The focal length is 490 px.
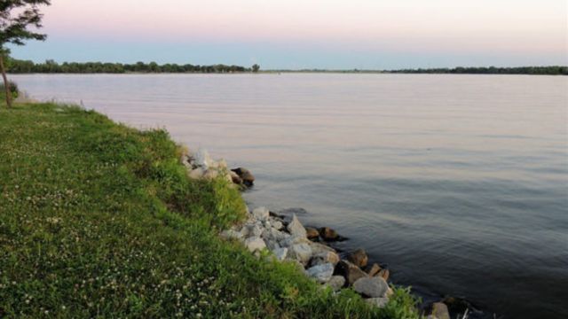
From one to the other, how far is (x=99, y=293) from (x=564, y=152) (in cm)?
3194

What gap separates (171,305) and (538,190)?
66.8ft

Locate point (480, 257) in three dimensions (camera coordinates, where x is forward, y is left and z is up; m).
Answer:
(14.66, -5.94, -2.96)

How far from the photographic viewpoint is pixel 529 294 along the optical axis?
1234 centimetres

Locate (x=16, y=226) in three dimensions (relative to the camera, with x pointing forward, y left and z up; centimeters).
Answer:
(945, 521, -130)

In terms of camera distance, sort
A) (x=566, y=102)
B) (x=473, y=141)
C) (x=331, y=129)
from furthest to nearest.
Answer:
(x=566, y=102) → (x=331, y=129) → (x=473, y=141)

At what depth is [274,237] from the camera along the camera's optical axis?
44.9ft

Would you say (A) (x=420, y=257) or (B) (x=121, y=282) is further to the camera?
(A) (x=420, y=257)

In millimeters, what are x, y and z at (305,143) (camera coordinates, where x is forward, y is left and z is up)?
(35625, -1596, 1205)

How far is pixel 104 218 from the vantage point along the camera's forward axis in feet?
33.9

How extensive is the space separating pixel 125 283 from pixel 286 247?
5.63m

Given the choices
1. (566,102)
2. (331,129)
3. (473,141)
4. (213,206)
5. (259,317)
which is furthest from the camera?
(566,102)

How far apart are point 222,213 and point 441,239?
7638 mm

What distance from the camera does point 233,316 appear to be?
22.5 ft

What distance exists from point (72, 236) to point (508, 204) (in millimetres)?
17246

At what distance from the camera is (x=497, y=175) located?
993 inches

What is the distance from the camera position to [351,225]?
17641 mm

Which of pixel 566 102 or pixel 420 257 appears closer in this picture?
pixel 420 257

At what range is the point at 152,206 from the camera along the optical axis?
38.9 ft

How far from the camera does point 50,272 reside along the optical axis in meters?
7.79

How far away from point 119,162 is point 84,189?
10.7 ft

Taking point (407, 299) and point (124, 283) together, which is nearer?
point (124, 283)

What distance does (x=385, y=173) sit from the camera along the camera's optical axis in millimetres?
25938
